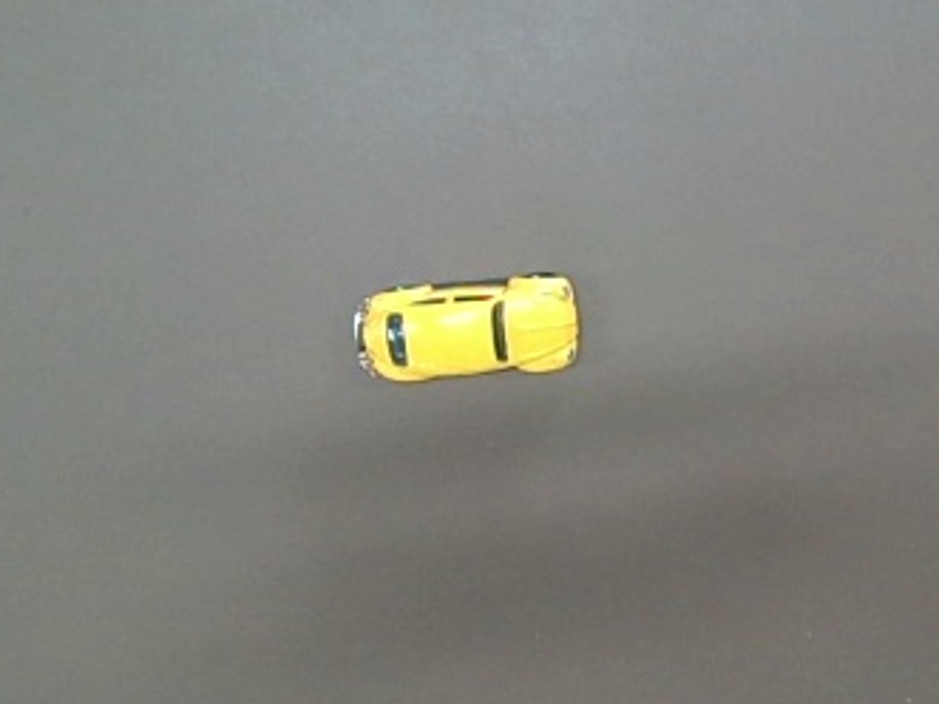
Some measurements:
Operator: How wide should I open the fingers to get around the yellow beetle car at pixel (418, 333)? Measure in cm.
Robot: About 4.5 cm.
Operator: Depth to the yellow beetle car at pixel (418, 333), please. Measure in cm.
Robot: About 53.1 cm.
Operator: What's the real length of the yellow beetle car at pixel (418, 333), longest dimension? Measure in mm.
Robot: About 109 mm.
